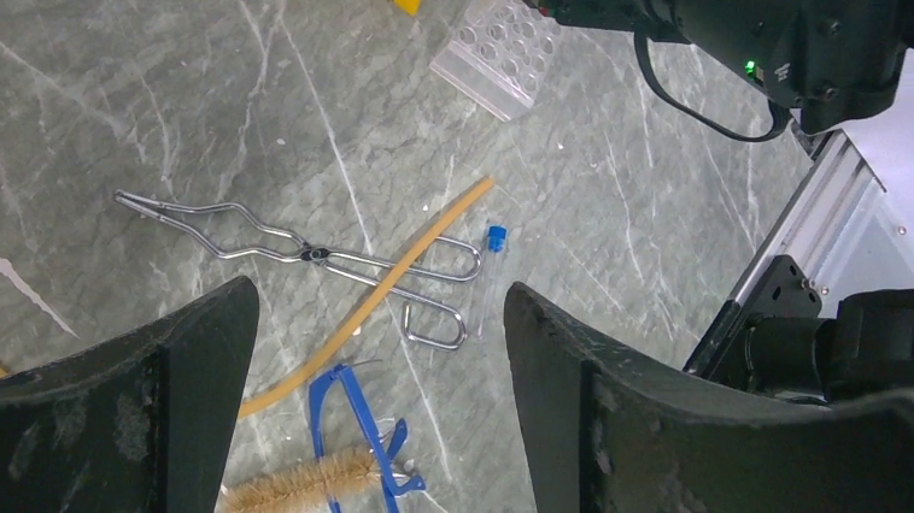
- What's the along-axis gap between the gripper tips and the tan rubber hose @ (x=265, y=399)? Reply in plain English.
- Looking down the gripper's axis, the fingertips are behind the tan rubber hose @ (x=265, y=399) by 3.3 centimetres.
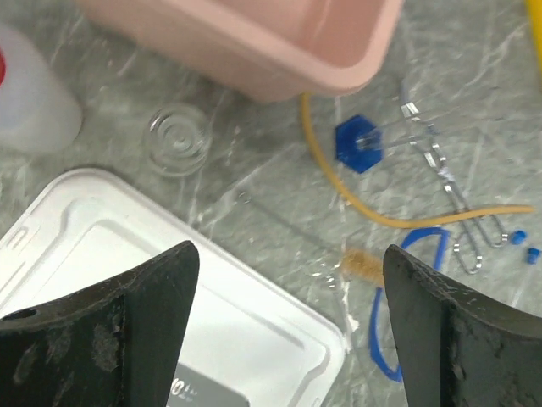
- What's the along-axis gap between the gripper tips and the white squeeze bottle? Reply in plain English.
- Looking down the gripper's axis, the fingertips are behind the white squeeze bottle by 6.9 centimetres.
